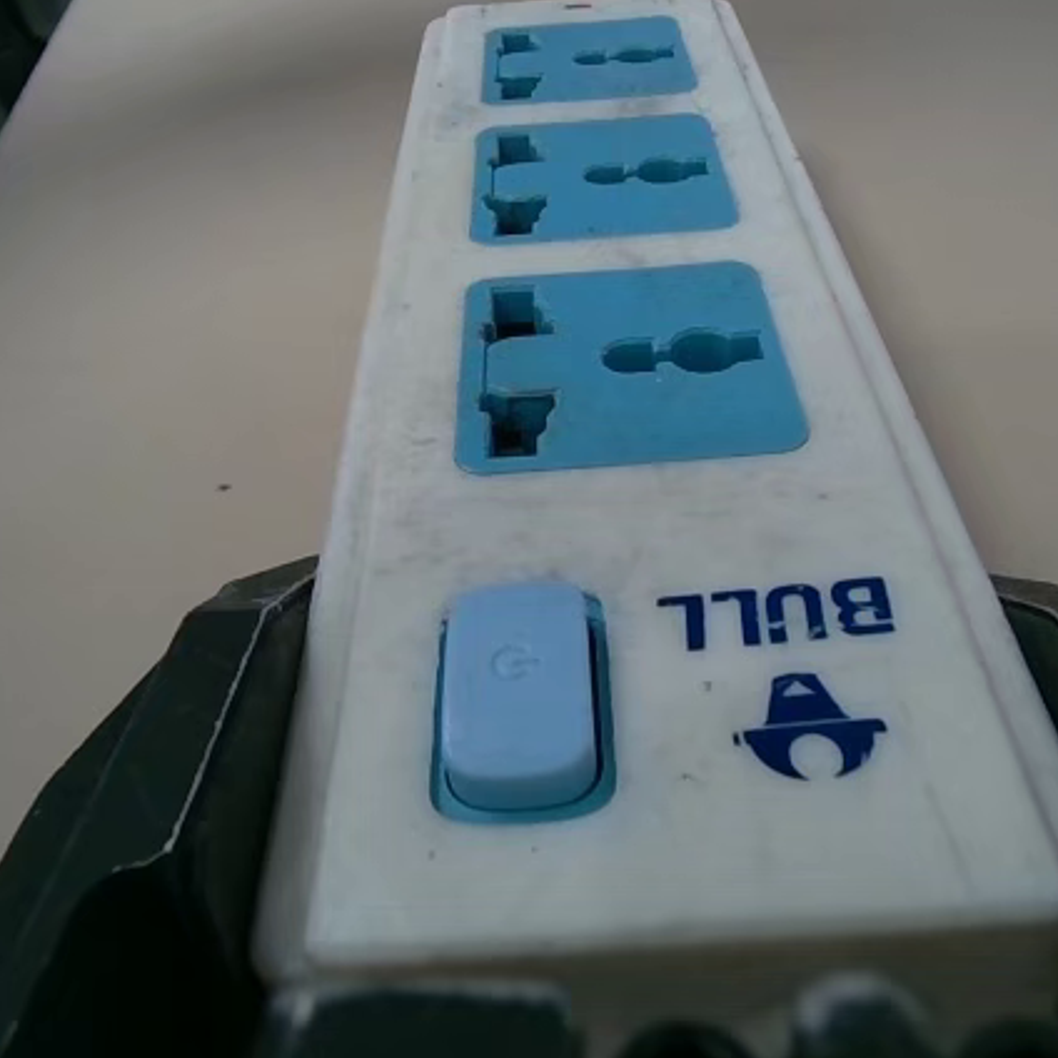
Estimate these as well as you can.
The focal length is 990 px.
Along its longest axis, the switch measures 1.6 cm.
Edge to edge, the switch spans 1.0 cm.
